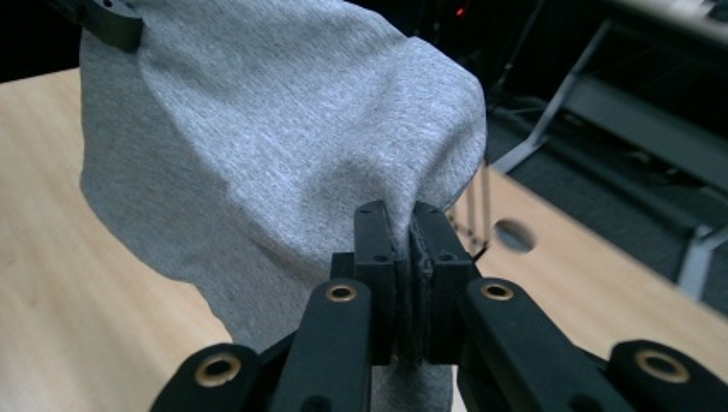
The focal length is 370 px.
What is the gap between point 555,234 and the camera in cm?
44.6

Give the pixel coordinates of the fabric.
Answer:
(284,136)

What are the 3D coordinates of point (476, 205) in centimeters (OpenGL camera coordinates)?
(13.8, 0.1, -45.4)

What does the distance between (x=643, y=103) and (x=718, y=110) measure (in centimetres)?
33.9

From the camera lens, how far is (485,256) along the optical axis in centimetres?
40.2

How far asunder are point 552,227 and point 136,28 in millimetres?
453

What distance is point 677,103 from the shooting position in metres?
1.506

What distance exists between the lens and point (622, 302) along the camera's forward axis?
39.5cm

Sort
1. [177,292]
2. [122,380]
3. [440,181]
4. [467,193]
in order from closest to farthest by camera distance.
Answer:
[440,181], [122,380], [177,292], [467,193]

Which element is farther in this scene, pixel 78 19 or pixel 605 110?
pixel 605 110

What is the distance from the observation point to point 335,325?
60mm

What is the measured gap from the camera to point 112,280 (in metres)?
0.309

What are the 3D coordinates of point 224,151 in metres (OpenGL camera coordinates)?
(-0.057, 0.022, -0.152)

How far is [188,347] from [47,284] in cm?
12.9

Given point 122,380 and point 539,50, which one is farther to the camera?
point 539,50

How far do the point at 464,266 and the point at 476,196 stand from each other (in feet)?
1.335

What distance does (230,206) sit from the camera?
142 millimetres

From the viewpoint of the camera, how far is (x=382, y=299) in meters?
0.077
